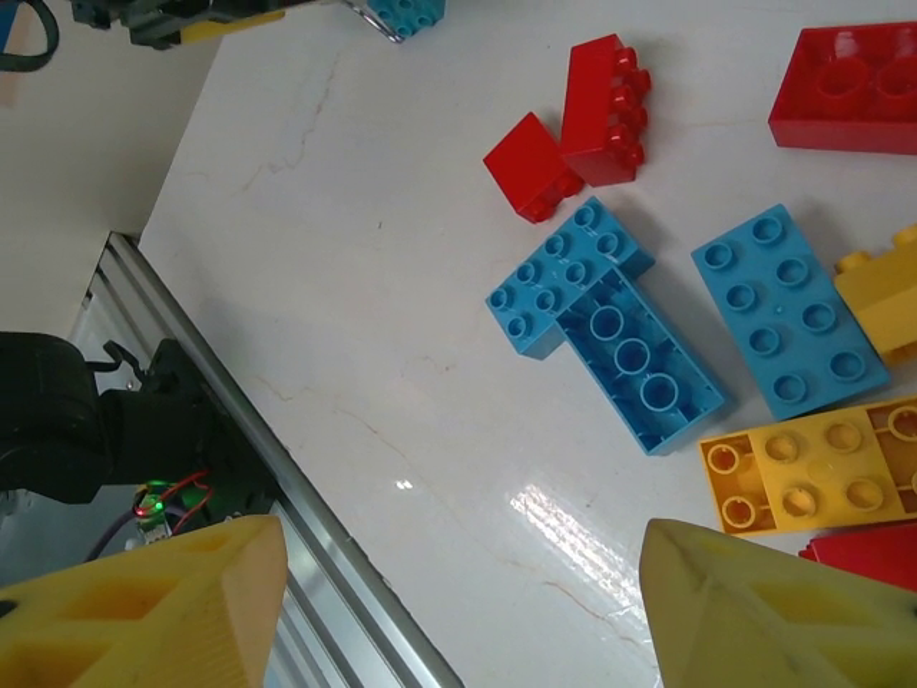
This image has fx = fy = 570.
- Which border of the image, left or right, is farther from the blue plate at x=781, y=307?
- Left.
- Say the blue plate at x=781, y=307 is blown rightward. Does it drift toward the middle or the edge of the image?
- The edge.
